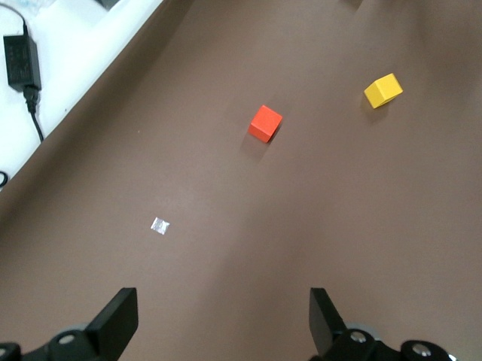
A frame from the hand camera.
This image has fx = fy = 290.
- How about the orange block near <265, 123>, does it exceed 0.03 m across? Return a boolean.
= True
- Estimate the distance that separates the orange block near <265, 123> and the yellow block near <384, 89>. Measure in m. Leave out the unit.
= 0.275
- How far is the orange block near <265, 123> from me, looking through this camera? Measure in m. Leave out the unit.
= 0.586
